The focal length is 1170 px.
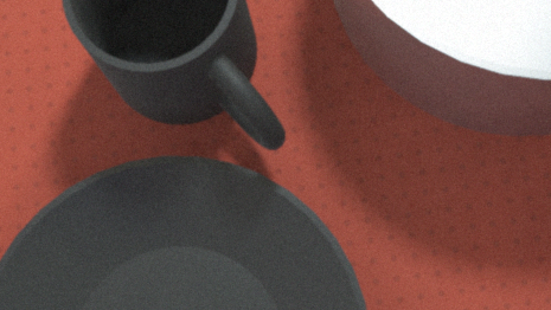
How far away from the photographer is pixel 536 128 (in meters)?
0.47

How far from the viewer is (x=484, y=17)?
49.7 cm

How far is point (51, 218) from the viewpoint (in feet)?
1.55

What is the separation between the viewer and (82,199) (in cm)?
47.4

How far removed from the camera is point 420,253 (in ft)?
1.58

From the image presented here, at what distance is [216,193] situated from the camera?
1.558 feet
